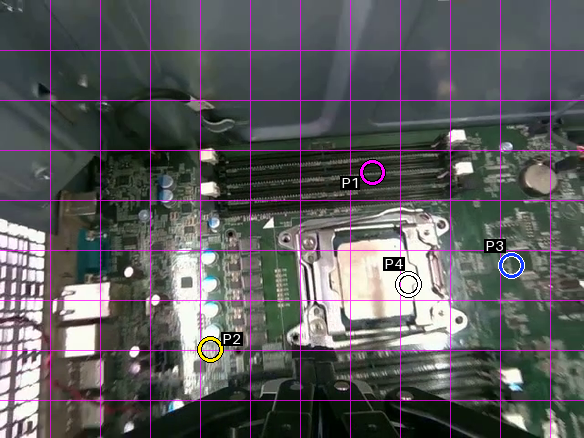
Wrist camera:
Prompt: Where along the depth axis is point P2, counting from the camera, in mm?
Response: 202mm

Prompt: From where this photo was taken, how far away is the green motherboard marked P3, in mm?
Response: 218mm

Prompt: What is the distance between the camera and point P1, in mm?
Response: 225mm

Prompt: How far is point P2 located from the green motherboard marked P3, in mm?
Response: 185mm

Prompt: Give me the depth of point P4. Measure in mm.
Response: 206mm

